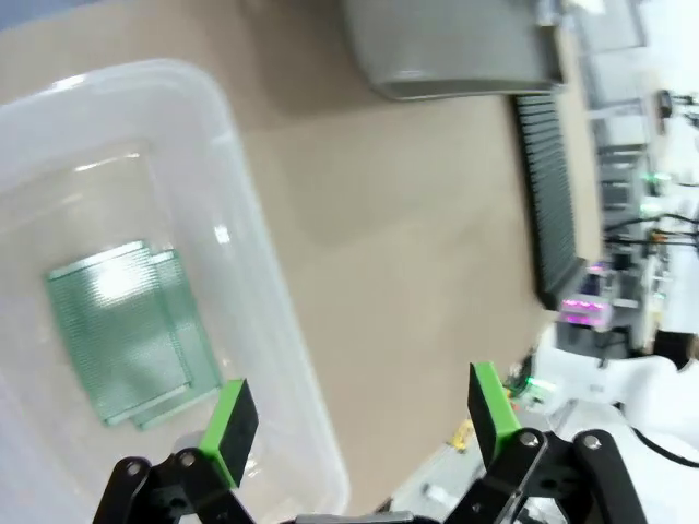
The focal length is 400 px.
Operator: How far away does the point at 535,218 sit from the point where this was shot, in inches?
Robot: Depth: 23.4 in.
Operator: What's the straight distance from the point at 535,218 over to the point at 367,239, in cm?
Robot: Approximately 35.4 cm.
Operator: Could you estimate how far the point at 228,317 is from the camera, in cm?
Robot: Close to 30.7 cm.
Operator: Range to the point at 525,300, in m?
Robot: The depth is 0.628 m.
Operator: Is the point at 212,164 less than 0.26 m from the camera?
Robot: yes
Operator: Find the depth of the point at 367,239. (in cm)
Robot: About 39.3 cm from the camera.
